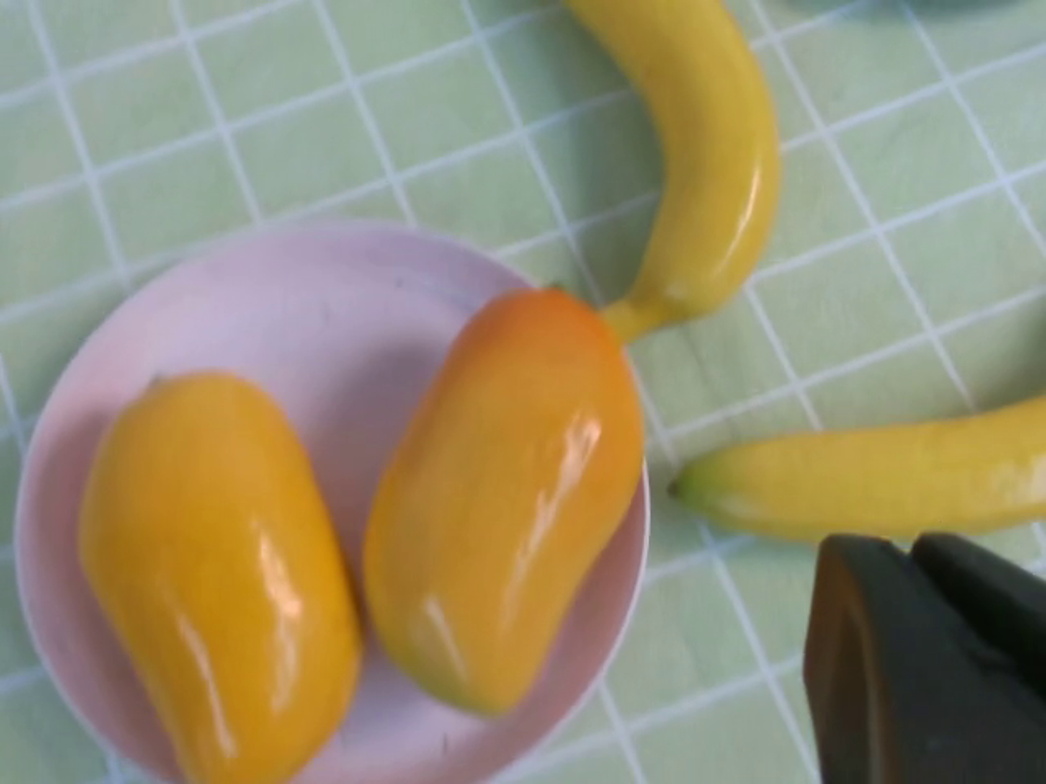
**Question:** If I'm looking through this camera, how far away is the mango at 507,489? Measure in cm.
**Answer:** 25.0 centimetres

**Question:** The pink plate at 339,317 is how far from the camera? Measure in cm.
**Answer:** 32.9 centimetres

**Question:** How long is the mango at 507,489 at its longest point? Measure in cm.
**Answer:** 11.0 centimetres

